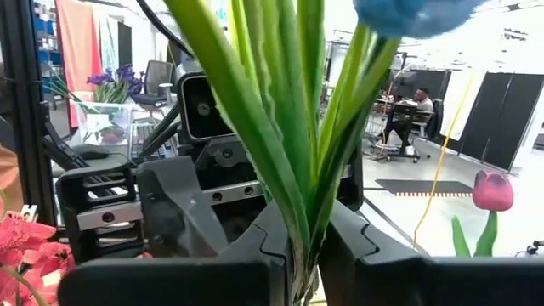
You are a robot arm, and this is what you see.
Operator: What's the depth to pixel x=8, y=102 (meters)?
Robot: It's about 0.440 m away.
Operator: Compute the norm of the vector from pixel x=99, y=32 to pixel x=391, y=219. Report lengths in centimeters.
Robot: Straight line: 366.4 cm.
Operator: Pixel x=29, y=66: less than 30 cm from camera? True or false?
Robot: False
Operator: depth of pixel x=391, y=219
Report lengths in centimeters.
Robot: Depth: 270.1 cm.
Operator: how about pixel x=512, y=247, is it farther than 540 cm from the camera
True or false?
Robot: False
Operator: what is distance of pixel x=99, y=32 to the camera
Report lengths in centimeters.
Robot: Its depth is about 297.8 cm.
